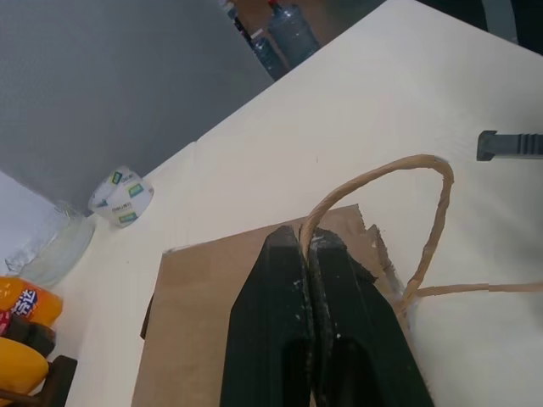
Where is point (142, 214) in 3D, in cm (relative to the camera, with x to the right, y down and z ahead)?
(-21.3, 1.8, 54.8)

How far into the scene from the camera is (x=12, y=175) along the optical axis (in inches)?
27.36

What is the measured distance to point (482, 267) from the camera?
20.0cm

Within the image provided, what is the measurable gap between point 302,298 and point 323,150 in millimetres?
313

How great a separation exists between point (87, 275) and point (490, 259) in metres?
0.54

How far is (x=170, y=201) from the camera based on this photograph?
0.51 metres

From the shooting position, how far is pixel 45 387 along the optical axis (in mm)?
367

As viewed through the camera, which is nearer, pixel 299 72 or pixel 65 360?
pixel 65 360

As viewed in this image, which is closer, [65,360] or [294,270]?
[294,270]

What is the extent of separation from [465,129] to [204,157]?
0.38 meters

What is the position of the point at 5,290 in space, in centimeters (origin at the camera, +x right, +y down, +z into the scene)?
(-36.4, 11.8, 45.2)

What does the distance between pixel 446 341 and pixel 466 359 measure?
13mm

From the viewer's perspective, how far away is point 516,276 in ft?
0.62

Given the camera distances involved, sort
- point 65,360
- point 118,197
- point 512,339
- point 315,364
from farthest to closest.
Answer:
point 118,197 > point 65,360 > point 512,339 > point 315,364

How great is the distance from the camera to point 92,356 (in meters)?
0.39

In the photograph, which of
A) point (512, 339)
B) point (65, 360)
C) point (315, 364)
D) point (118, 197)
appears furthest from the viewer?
point (118, 197)

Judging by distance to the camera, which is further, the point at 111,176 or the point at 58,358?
the point at 111,176

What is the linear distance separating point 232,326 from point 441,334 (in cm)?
17.3

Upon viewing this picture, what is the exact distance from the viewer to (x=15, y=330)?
1.363 ft

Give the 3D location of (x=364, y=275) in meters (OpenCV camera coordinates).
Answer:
(0.020, 0.015, 0.072)

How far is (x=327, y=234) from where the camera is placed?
0.282 ft

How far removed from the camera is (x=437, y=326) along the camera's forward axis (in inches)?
7.69

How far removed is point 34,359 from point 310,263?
40.3 cm
